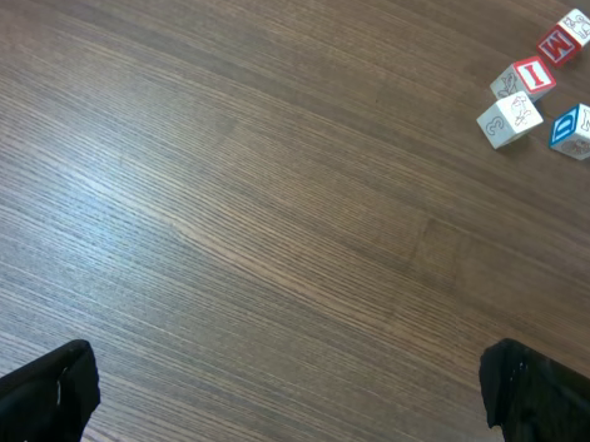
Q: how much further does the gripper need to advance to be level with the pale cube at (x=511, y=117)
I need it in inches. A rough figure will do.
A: 10 in
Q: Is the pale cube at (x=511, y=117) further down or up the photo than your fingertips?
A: Up
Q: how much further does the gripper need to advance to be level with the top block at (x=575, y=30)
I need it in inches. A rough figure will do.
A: 12 in
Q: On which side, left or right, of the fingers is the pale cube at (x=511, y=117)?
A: Right
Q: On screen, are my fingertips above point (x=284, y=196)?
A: No
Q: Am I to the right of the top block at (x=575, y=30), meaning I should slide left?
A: No
